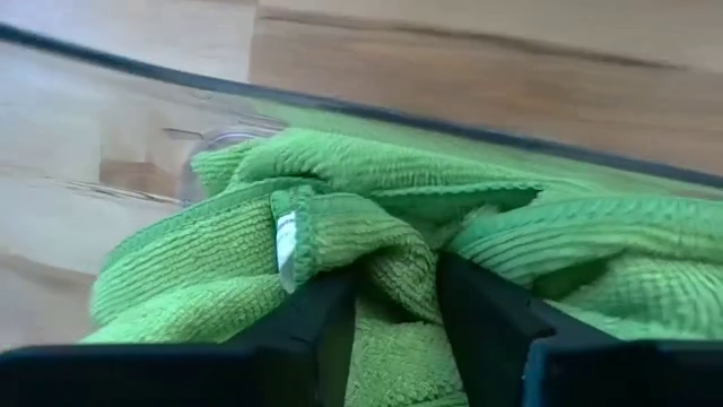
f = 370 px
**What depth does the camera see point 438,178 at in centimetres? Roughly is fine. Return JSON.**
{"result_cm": 11}

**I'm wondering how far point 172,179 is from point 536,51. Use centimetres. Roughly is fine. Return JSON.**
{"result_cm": 16}

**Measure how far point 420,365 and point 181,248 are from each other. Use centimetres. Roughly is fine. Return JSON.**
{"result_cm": 8}

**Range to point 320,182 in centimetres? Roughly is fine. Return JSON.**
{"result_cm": 11}

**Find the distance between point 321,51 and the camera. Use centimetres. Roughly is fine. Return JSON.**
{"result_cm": 14}

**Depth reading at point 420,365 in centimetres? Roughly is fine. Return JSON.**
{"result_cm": 10}

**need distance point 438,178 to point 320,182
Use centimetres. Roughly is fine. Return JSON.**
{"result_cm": 3}

